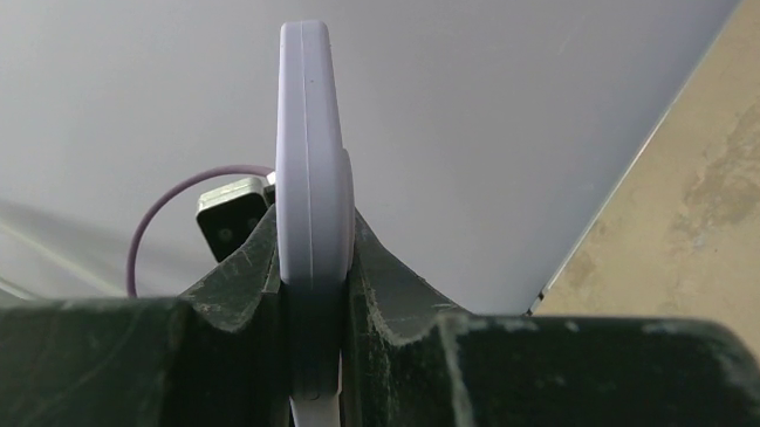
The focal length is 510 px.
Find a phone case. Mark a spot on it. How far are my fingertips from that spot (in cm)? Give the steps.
Where the fingertips would meet: at (314, 243), depth ≈ 14.8 cm
Phone case: at (306, 135), depth ≈ 9.9 cm
Forward = object depth − fingertip depth = 9.9 − 14.8 = -4.9 cm
Right of the fingertips ≈ -0.1 cm
Down from the fingertips ≈ -3.0 cm
Straight-line distance = √(forward² + right² + down²) = √((-4.9)² + (-0.1)² + (-3.0)²) = 5.7 cm
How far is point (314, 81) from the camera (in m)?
0.11
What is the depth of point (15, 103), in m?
0.80
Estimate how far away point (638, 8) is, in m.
0.61
